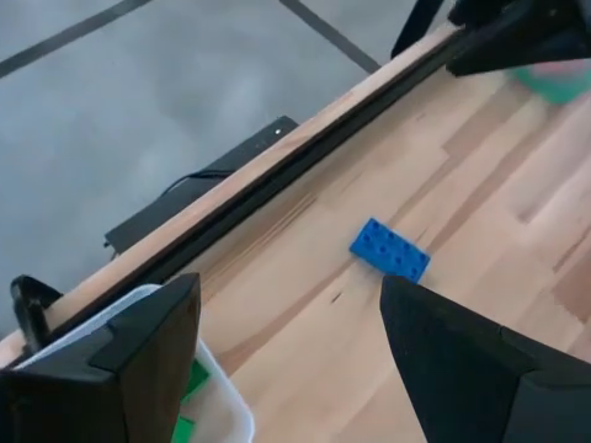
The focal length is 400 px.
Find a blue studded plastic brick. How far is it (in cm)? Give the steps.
Location: (379, 246)
Opposite edges: (360, 233), (421, 274)
Apparent size = sqrt((421 - 360)^2 + (274 - 233)^2) = 73 px
Actual size: about 6.3 cm
Depth = focal length * actual size / apparent size = 400 * 6.3 / 73 = 34.5 cm
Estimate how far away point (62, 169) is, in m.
1.341
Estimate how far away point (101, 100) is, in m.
1.460
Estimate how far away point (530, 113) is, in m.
0.454
